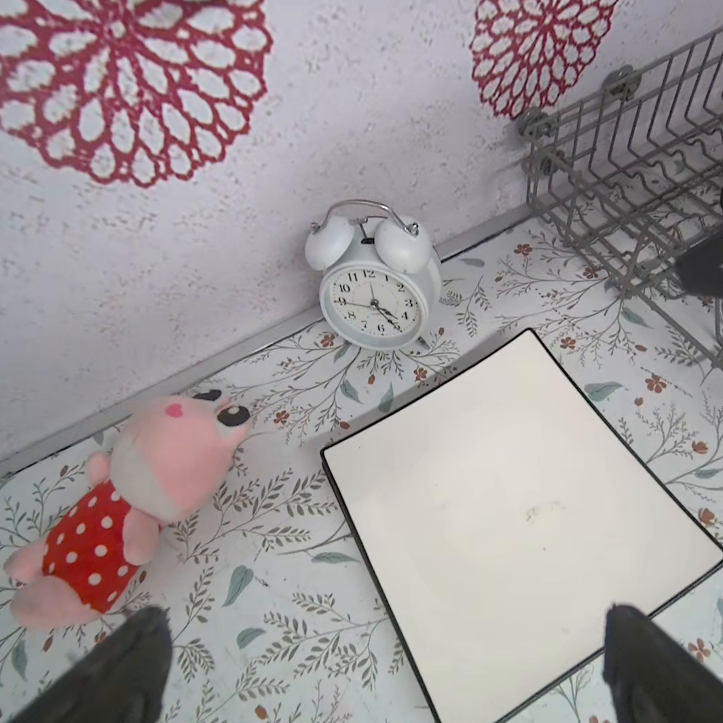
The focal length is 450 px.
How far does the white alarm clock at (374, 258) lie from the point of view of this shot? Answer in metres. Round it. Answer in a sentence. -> In camera coordinates, the white alarm clock at (374, 258) has a depth of 0.38 m.
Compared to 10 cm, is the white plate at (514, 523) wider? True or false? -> true
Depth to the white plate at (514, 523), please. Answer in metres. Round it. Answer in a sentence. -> The white plate at (514, 523) lies at roughly 0.36 m from the camera.
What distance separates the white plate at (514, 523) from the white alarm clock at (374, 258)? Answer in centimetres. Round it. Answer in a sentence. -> Measured point to point, the white plate at (514, 523) and the white alarm clock at (374, 258) are 23 cm apart.
